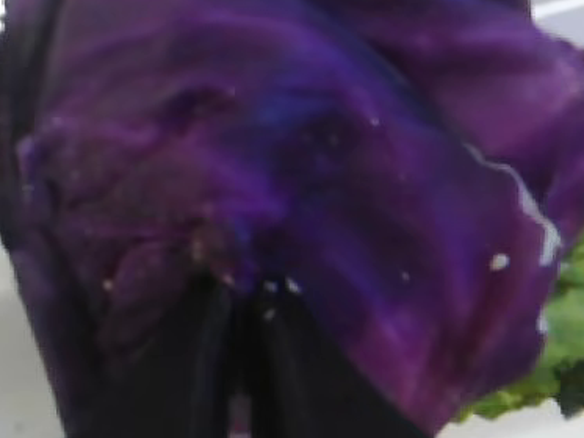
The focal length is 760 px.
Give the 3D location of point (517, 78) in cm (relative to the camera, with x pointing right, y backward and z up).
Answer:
(3.4, -11.6, 2.1)

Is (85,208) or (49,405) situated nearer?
(85,208)

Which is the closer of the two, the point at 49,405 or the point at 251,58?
the point at 251,58

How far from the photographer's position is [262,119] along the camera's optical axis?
0.351 feet

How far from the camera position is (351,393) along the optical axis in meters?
0.085

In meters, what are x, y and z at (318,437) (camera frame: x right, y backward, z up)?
(0.002, -0.076, -0.021)

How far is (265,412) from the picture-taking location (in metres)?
0.096

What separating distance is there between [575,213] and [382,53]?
4.2 cm

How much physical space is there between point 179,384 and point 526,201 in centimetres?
6.1

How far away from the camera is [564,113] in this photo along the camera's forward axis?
4.67 inches

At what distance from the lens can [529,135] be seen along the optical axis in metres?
0.118

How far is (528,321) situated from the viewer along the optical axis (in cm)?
12.4

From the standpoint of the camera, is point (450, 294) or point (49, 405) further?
point (49, 405)

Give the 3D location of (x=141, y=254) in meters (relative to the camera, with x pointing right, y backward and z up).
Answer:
(-0.022, -0.112, -0.005)

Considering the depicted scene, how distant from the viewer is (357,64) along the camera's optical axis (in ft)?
0.362

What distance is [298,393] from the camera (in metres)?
0.085

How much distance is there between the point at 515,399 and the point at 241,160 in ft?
0.279

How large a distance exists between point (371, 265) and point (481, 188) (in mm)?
20

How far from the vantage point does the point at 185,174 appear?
10.7 cm

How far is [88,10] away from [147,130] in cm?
2.0
